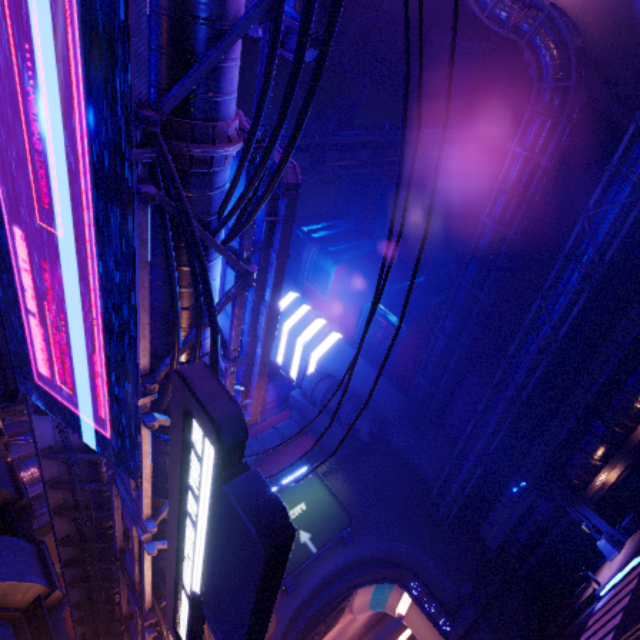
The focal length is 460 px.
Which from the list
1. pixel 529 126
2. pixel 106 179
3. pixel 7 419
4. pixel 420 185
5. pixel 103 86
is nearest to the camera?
pixel 103 86

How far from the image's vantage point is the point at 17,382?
1258 cm

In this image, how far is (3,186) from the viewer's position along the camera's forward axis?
8677 millimetres

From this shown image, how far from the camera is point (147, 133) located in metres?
6.38

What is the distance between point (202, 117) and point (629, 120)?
3036 centimetres

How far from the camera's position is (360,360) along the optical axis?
45629 millimetres

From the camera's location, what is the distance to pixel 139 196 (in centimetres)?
678

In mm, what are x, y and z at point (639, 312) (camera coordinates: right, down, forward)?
(16320, -399, 21736)

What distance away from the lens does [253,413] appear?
12.3 metres

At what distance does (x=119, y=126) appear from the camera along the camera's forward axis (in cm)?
630

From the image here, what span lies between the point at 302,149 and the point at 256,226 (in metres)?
18.2

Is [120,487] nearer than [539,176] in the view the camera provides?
Yes

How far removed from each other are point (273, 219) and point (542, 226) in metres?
34.0

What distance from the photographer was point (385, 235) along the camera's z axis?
5031cm

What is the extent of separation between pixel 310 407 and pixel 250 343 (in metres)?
32.8

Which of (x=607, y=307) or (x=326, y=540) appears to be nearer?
(x=607, y=307)

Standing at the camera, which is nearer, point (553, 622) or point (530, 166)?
point (530, 166)

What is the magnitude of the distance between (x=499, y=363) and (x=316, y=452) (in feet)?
59.3

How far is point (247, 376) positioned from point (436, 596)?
32.2m

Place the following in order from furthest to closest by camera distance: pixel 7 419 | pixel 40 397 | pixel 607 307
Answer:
pixel 7 419 → pixel 607 307 → pixel 40 397

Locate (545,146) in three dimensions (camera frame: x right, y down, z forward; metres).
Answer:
(13.70, -10.56, 25.44)

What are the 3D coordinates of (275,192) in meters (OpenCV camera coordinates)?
(-0.83, -2.48, 8.67)

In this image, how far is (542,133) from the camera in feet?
81.0
